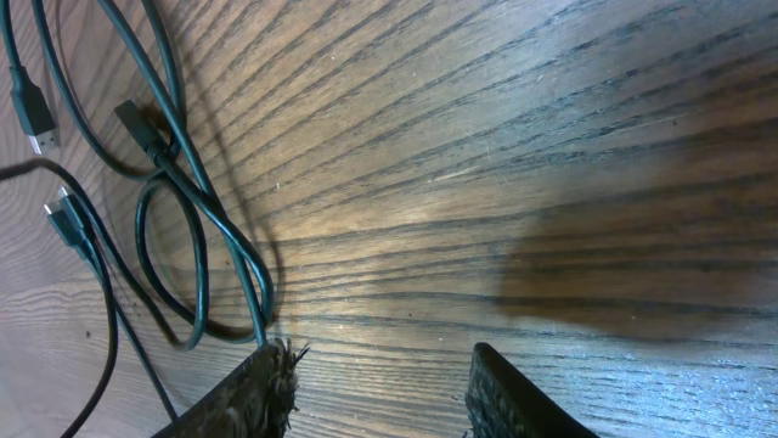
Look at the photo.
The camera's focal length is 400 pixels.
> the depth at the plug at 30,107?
Approx. 219 mm.
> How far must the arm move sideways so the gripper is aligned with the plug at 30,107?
200 mm left.
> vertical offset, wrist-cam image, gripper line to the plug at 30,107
36 mm up.
